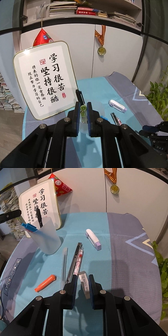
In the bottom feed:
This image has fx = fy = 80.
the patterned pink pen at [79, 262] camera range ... 19.3 cm
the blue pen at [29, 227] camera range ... 13.8 cm
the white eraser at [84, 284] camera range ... 15.7 cm
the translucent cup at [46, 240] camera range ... 18.9 cm
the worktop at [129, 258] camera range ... 18.6 cm
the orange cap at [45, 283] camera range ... 16.3 cm
